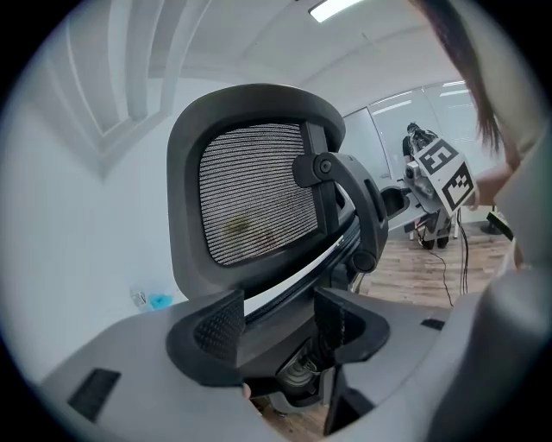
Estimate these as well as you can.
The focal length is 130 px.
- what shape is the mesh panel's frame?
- it's roughly a rectangle with rounded corners.
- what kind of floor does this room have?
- light wood-look flooring
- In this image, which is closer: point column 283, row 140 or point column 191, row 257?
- Weighing point column 283, row 140 against point column 191, row 257 for camera distance, the nearer is point column 191, row 257.
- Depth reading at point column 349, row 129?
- Point column 349, row 129 appears at a camera distance of 81.6 inches.
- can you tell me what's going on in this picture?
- a fisheye view from a gripper shows a dark mesh-backed office chair part up close in a white room, with a person and a device with black and white markers off to the right.
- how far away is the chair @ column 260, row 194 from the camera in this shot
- In camera coordinates, the chair @ column 260, row 194 has a depth of 4.2 inches.
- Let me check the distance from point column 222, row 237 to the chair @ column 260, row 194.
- The real-world distance between point column 222, row 237 and the chair @ column 260, row 194 is approximately 1.8 inches.
